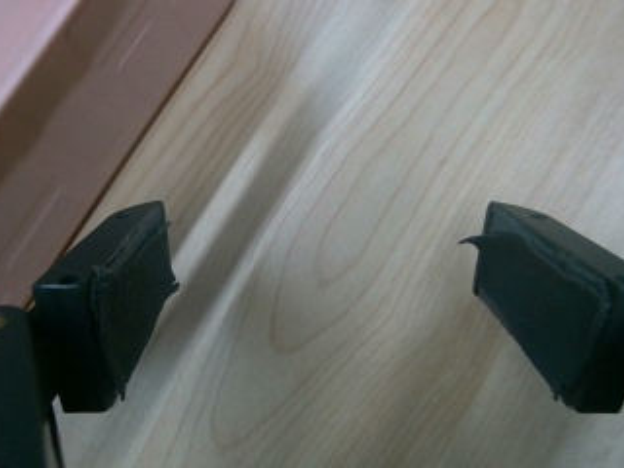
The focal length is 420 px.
Which is nearest the camera out of the point at (465, 273) and the point at (90, 293)?
1: the point at (465, 273) 2: the point at (90, 293)
2
the depth at the point at (342, 369)?
1: 11.1 centimeters 2: 24.3 centimeters 3: 53.3 centimeters
1
Checking: how far is the point at (285, 197) from my camera right now?
1: 3.4 centimeters 2: 1.8 centimeters 3: 12.5 centimeters 4: 6.5 centimeters
3
What is the distance between the camera and the point at (336, 67)?
1: 20.8 centimeters 2: 32.7 centimeters 3: 8.4 centimeters 4: 13.2 centimeters
4
how far away is the point at (429, 78) from the camera in this shot
1: 12.7 centimeters 2: 21.0 centimeters 3: 34.9 centimeters
1
